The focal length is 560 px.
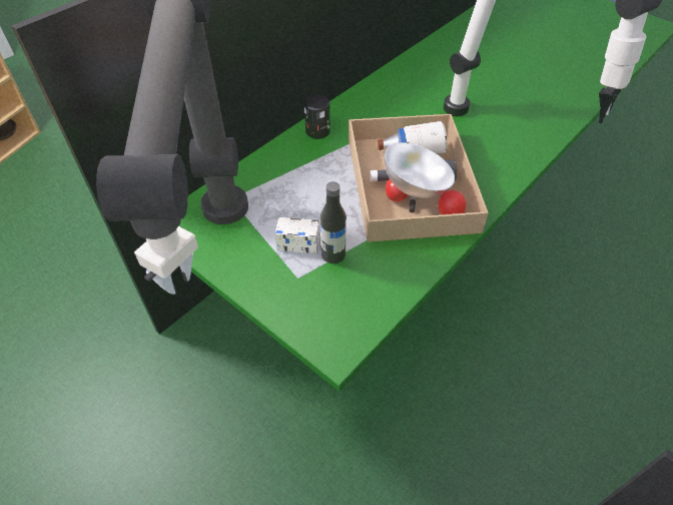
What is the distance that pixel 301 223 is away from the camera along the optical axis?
4.471 ft

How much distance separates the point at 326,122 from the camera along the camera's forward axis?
1.629 m

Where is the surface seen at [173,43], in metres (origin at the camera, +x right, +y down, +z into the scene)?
(-0.265, -0.341, 0.919)

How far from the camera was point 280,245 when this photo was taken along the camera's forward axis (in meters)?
1.375

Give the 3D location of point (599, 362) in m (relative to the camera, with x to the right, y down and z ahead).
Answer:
(0.961, 0.401, 2.011)

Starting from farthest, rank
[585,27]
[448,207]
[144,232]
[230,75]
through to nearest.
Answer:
[585,27] → [230,75] → [448,207] → [144,232]

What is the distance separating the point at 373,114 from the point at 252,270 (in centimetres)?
68.8

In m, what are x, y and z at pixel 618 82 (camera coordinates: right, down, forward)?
(0.619, -0.373, 1.207)

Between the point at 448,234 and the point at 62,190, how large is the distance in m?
1.932

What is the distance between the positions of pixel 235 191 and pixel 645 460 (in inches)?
61.04

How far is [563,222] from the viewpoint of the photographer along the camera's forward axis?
2.450m

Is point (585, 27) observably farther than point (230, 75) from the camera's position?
Yes

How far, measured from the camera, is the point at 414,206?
146.3cm

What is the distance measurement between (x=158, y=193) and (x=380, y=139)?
3.098ft

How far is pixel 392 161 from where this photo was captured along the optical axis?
57.13 inches

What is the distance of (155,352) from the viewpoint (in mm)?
2046

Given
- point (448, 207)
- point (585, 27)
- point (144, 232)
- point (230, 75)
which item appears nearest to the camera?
point (144, 232)

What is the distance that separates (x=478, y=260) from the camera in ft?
7.600

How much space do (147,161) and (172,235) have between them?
13.4 cm

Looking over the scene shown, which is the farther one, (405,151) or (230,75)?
(230,75)

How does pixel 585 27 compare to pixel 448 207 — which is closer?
pixel 448 207

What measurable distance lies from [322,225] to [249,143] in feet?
2.497

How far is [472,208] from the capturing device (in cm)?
147.8
